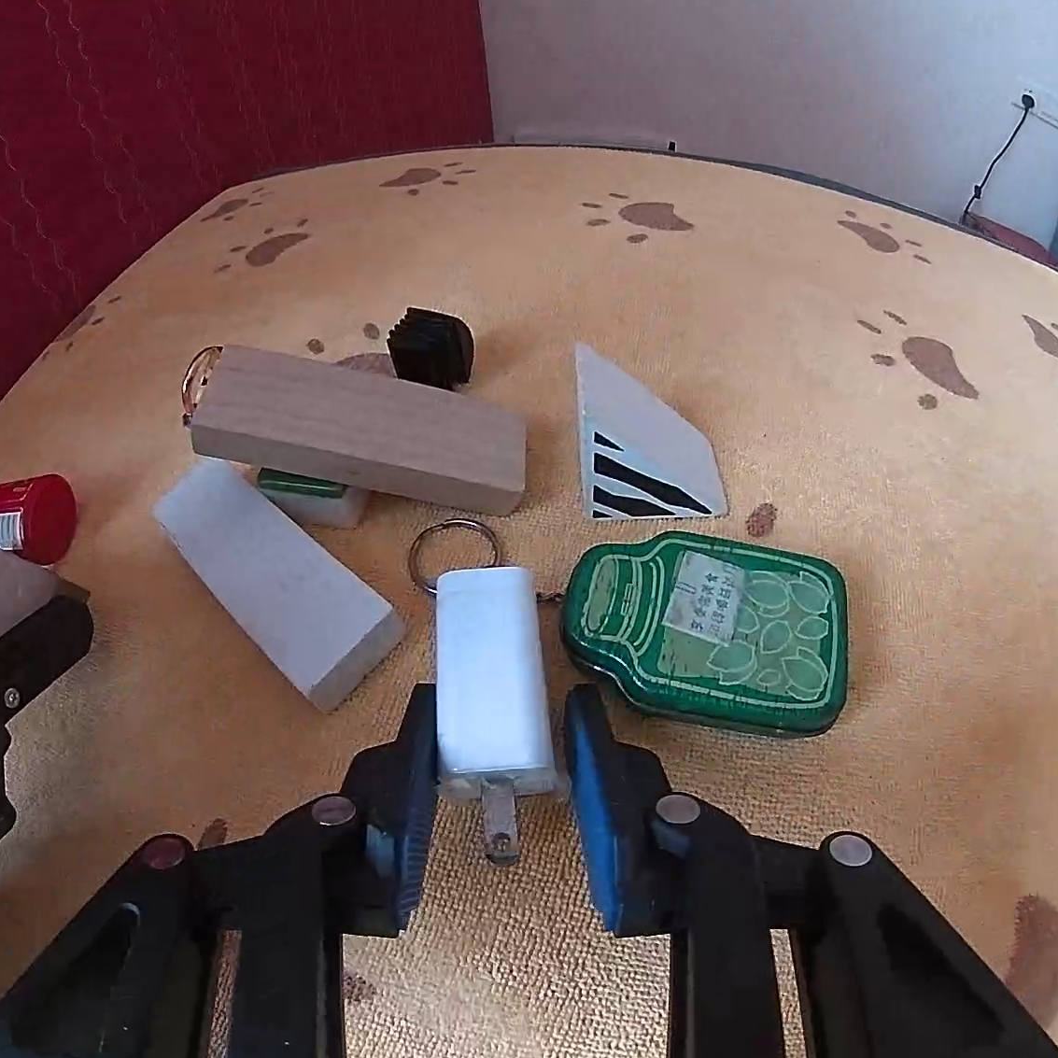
Prompt: Edge to edge, how wide is the white charger? Reply in plain English.
Response: My estimate is 0.020 m.

Prompt: depth from camera for the white charger
Reply in plain English.
Response: About 0.104 m.

